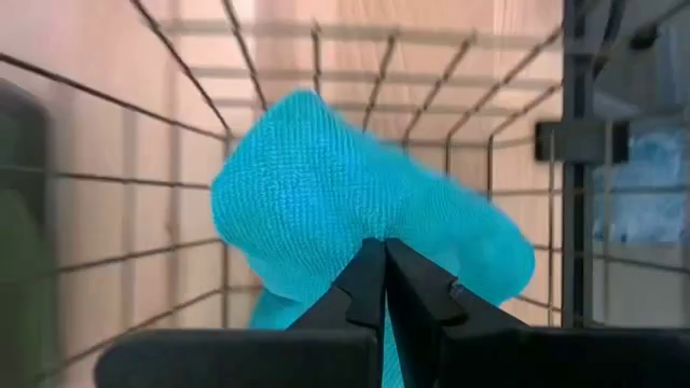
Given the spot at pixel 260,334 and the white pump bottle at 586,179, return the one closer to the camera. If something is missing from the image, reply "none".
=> none
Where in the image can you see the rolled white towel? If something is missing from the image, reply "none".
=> none
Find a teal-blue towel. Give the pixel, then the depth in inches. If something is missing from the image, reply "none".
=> 322,205, 4.6 inches
